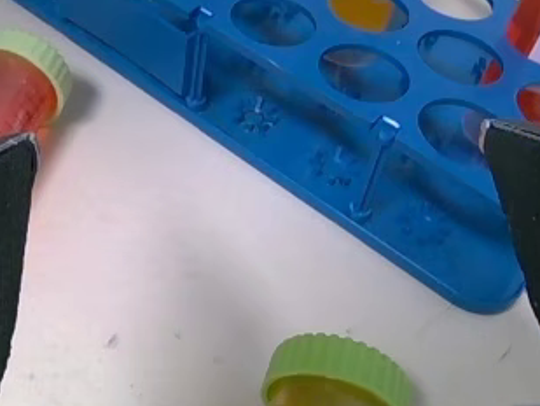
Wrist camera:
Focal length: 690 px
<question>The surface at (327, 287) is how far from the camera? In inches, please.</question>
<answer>8.7 inches</answer>
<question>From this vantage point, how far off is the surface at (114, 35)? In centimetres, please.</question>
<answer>25.5 centimetres</answer>
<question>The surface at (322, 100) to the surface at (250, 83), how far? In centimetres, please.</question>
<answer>6.2 centimetres</answer>
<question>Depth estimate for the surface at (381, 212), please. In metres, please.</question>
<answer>0.232 metres</answer>
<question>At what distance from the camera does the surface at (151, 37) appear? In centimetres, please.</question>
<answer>24.5 centimetres</answer>
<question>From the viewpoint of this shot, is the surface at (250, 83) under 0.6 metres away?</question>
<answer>yes</answer>
